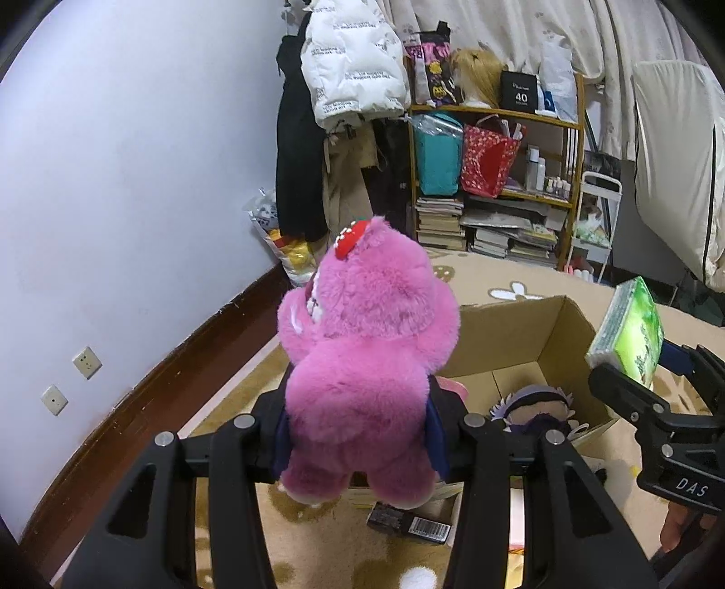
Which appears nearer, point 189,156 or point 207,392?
point 189,156

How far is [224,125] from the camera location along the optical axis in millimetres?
826

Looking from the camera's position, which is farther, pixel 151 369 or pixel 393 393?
pixel 151 369

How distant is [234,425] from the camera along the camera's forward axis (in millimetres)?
72

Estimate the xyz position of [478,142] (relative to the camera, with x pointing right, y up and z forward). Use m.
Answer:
(0.416, 0.534, 0.806)

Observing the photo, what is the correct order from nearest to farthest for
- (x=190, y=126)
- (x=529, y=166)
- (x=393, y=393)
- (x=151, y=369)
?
1. (x=393, y=393)
2. (x=190, y=126)
3. (x=151, y=369)
4. (x=529, y=166)

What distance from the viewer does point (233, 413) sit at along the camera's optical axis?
0.306 meters

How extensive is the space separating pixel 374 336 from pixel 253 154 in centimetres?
116.3

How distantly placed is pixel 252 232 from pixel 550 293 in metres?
1.096

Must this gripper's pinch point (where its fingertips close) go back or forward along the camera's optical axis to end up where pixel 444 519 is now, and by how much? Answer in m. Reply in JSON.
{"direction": "forward", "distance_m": 0.053}

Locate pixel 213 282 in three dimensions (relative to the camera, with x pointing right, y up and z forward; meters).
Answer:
(-0.581, 0.051, 1.015)

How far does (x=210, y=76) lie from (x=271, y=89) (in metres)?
0.316

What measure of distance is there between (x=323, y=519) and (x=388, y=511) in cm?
7.6

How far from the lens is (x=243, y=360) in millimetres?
1013

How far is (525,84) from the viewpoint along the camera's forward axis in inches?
25.80

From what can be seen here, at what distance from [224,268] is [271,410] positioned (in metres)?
1.103

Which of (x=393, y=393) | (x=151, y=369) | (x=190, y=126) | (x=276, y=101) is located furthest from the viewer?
(x=276, y=101)

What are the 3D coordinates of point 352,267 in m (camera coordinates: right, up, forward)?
(-0.002, 0.009, 0.091)

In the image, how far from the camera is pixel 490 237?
106.4 centimetres

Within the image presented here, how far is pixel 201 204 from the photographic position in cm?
86.7

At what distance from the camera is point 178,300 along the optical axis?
884 mm

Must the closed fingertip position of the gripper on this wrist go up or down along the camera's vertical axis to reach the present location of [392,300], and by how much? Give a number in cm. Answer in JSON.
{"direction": "up", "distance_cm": 3.3}

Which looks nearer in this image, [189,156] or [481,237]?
[189,156]

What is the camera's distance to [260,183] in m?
1.069

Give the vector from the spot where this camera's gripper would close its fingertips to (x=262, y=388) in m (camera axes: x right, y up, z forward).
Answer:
(-0.127, -0.086, 0.208)

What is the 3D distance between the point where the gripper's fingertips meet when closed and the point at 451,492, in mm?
146

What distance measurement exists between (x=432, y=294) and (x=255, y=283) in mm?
1219
